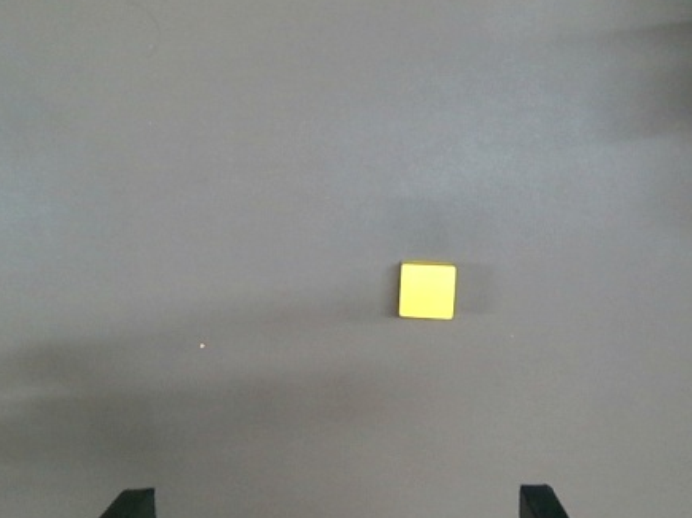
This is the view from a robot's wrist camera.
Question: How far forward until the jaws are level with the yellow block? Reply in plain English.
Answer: Something like 15.8 inches.

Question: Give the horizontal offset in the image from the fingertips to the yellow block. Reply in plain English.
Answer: About 2.4 inches to the right.

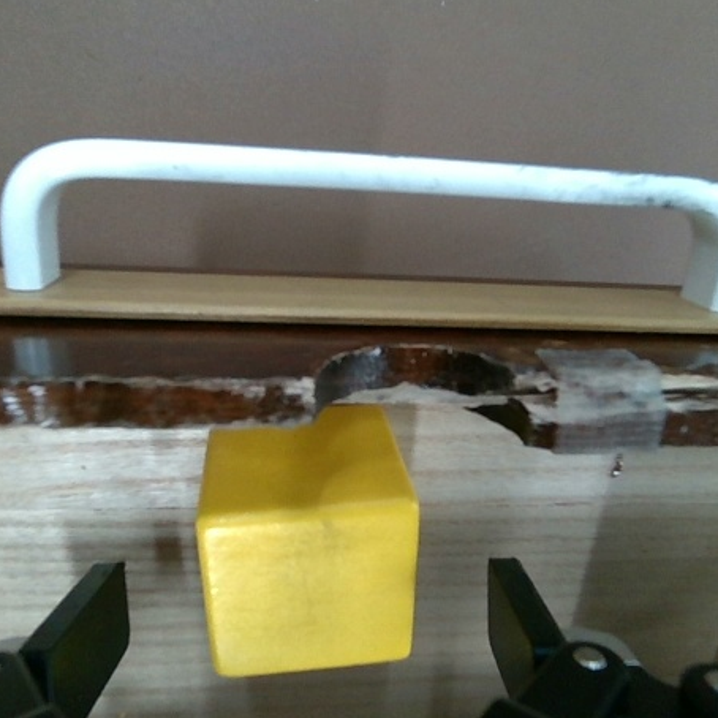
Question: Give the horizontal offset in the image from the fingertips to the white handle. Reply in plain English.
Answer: About 0.6 inches to the right.

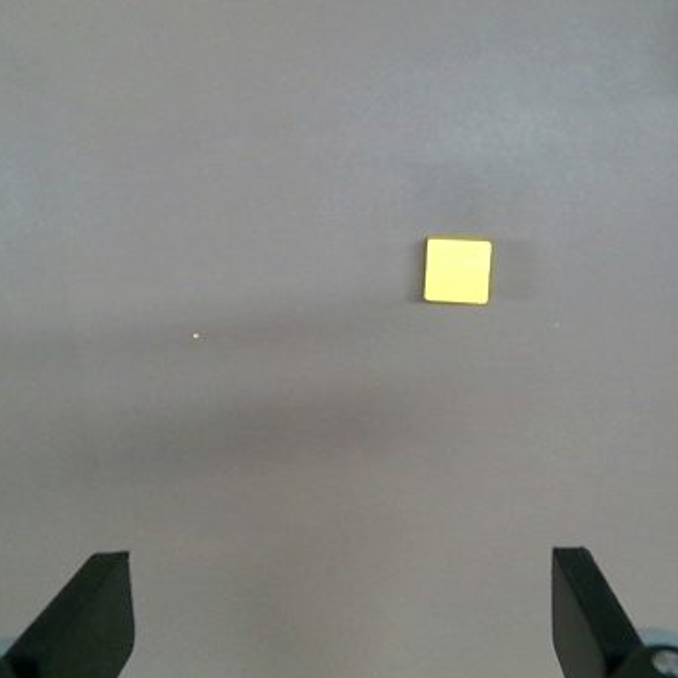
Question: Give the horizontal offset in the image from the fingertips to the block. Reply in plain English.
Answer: About 2.8 inches to the right.

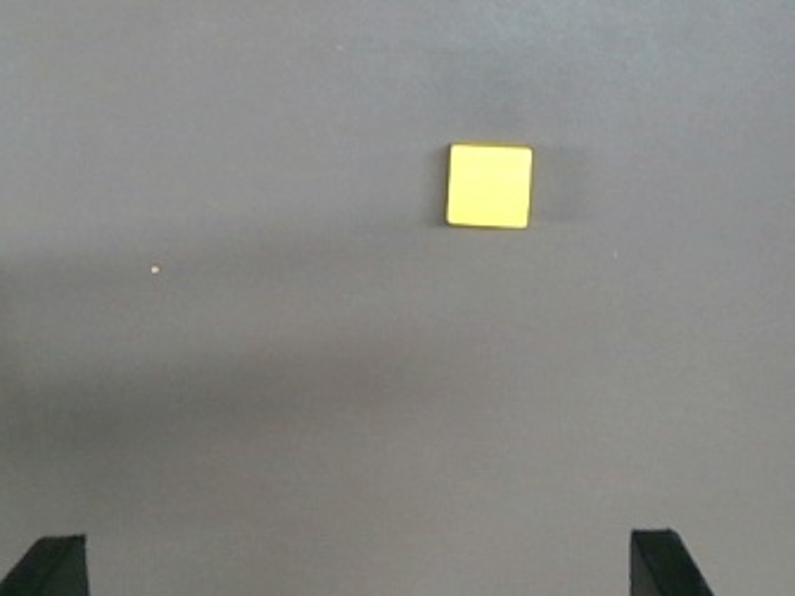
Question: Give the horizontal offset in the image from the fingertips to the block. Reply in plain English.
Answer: About 2.2 inches to the right.

